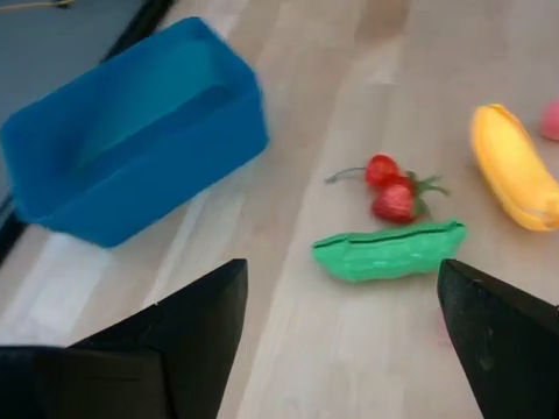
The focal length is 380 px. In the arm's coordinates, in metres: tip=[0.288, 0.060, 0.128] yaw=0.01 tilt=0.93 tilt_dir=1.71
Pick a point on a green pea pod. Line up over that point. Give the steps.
Green pea pod: at (391, 254)
Spot straight below the gripper: (369, 366)
Gap right in the image: about 0.019 m
Gap up in the image: about 0.058 m
Image right, in the arm's axes = (cos(yaw), sin(yaw)) = (cos(0.01), sin(0.01)) = (1.000, 0.010)
Image up, in the arm's axes = (-sin(yaw), cos(yaw)) = (-0.010, 1.000)
Move = gap right * image right + gap up * image up = 0.019 * (1.000, 0.010) + 0.058 * (-0.010, 1.000) = (0.018, 0.058) m
Target = tip + move = (0.288, 0.060) + (0.018, 0.058) = (0.306, 0.118) m
Distance to move = sqrt(0.018^2 + 0.058^2) = 0.061 m
Already lined up (within 0.02 m)? 0.061 >= 0.02, so no
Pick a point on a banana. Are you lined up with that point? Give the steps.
Banana: at (536, 201)
Spot straight below the gripper: (369, 366)
Gap right in the image: about 0.104 m
Gap up in the image: about 0.079 m
Image right, in the arm's axes = (cos(yaw), sin(yaw)) = (cos(0.01), sin(0.01)) = (1.000, 0.010)
Image up, in the arm's axes = (-sin(yaw), cos(yaw)) = (-0.010, 1.000)
Move = gap right * image right + gap up * image up = 0.104 * (1.000, 0.010) + 0.079 * (-0.010, 1.000) = (0.103, 0.080) m
Target = tip + move = (0.288, 0.060) + (0.103, 0.080) = (0.391, 0.140) m
Distance to move = sqrt(0.103^2 + 0.080^2) = 0.130 m
Lined up (within 0.02 m)? 0.130 >= 0.02, so no
